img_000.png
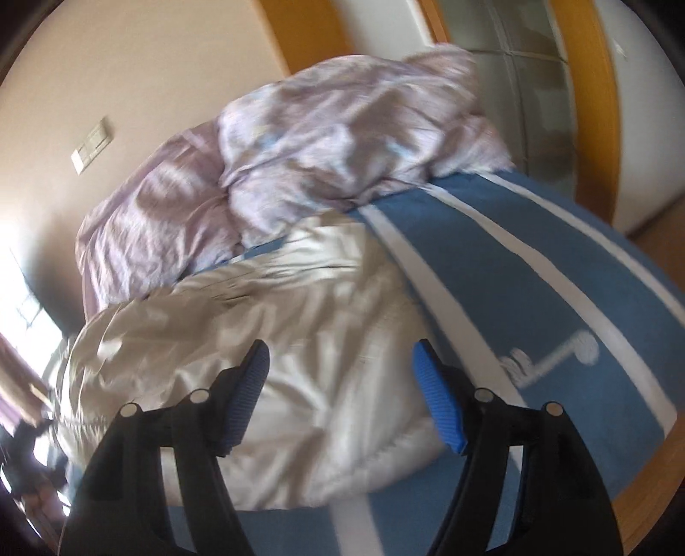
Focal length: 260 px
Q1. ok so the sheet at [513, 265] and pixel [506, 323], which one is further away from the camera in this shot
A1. sheet at [513, 265]

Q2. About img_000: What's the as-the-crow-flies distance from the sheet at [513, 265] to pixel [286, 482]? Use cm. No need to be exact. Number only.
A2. 30

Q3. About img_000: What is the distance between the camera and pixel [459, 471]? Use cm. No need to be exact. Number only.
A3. 13

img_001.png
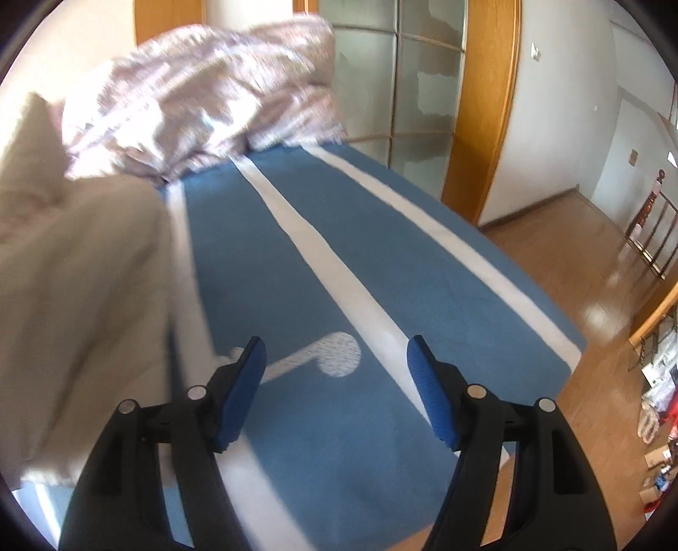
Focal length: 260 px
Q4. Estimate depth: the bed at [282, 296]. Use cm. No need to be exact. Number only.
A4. 20

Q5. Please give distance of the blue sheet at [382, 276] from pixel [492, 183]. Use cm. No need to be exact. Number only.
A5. 135

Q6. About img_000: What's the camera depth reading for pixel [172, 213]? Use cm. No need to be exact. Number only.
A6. 46

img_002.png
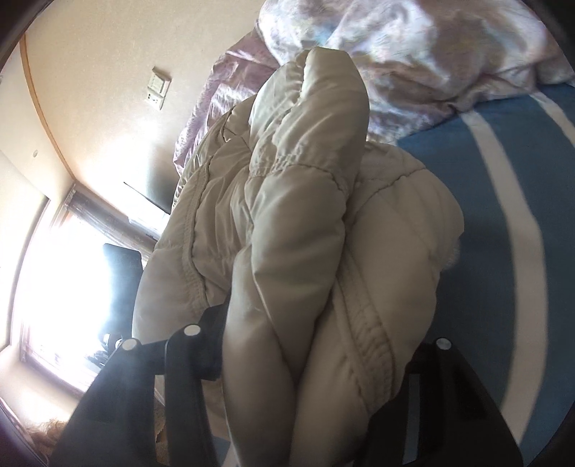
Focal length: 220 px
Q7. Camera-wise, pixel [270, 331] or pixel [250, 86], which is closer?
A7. pixel [270, 331]

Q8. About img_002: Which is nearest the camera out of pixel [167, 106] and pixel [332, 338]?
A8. pixel [332, 338]

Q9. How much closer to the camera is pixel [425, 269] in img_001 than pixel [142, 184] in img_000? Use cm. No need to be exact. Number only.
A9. 24

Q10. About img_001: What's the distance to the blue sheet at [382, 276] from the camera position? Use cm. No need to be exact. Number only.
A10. 22

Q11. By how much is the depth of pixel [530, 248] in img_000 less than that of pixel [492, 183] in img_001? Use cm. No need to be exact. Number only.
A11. 91

